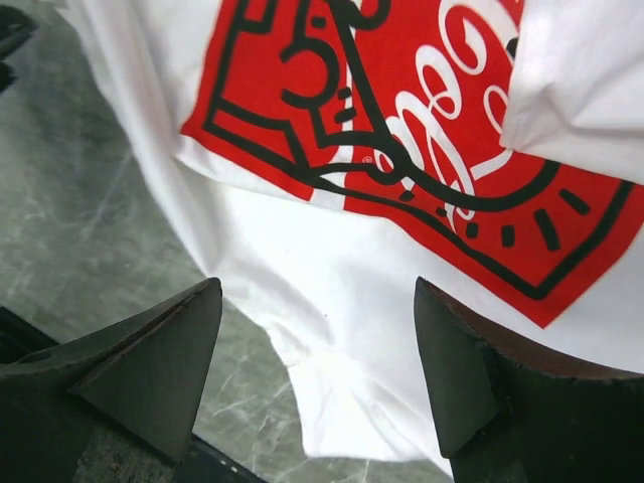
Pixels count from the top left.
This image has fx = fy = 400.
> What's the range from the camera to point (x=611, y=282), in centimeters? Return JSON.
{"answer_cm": 19.9}
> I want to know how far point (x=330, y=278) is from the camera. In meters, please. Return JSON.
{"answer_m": 0.253}
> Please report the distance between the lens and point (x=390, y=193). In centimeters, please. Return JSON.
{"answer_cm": 21.9}
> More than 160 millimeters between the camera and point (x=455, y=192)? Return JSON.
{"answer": true}
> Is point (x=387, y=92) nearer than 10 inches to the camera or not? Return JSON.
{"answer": true}
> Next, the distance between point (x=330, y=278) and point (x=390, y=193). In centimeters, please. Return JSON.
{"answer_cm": 6.9}
